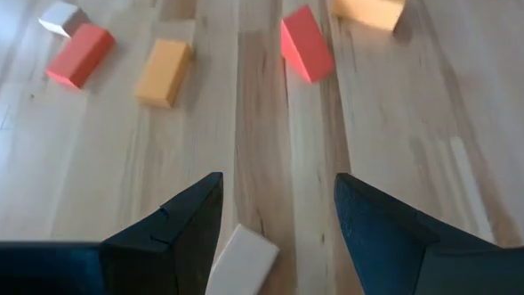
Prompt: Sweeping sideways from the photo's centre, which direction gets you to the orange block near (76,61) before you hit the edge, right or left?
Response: left

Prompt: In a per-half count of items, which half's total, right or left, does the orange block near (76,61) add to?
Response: left

